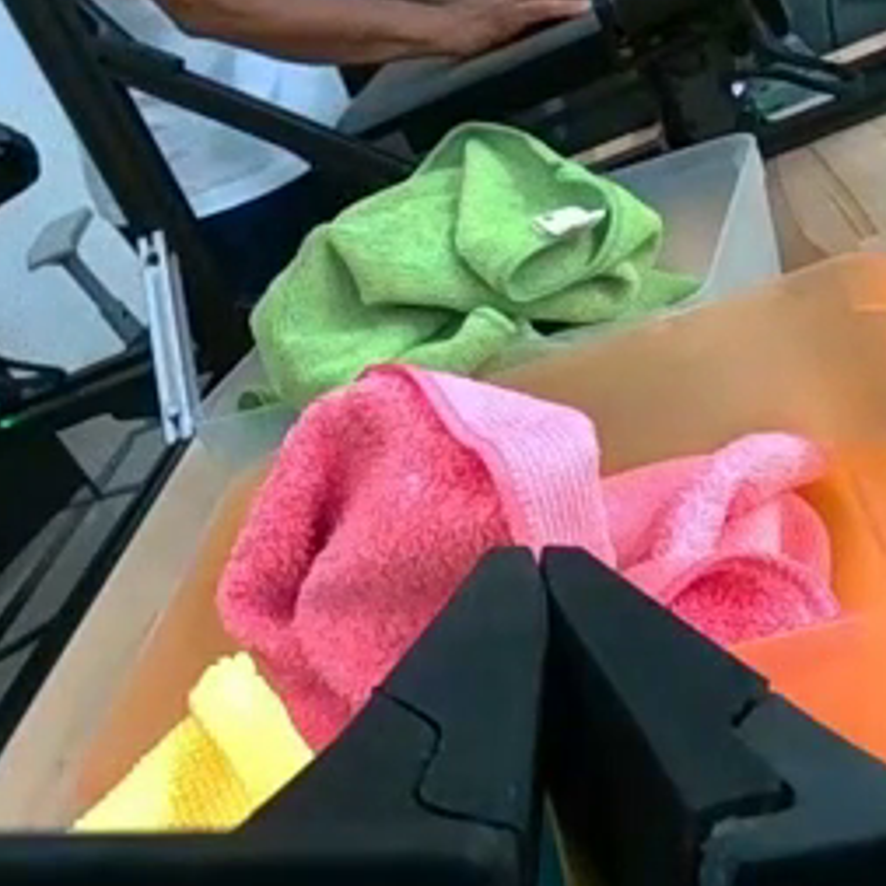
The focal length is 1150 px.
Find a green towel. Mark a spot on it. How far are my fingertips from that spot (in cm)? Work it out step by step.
Where the fingertips would meet: at (553, 599), depth ≈ 10.9 cm
Green towel: at (425, 281), depth ≈ 46.6 cm
Ahead = object depth − fingertip depth = 46.6 − 10.9 = 35.7 cm
Right of the fingertips ≈ -1.7 cm
Down from the fingertips ≈ -6.8 cm
Straight-line distance = √(ahead² + right² + down²) = √(35.7² + (-1.7)² + (-6.8)²) = 36.4 cm
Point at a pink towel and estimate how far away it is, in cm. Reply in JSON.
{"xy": [712, 520], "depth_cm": 33.4}
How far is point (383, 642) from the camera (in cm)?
22.4
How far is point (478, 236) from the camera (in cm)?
46.2
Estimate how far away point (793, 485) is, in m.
0.361
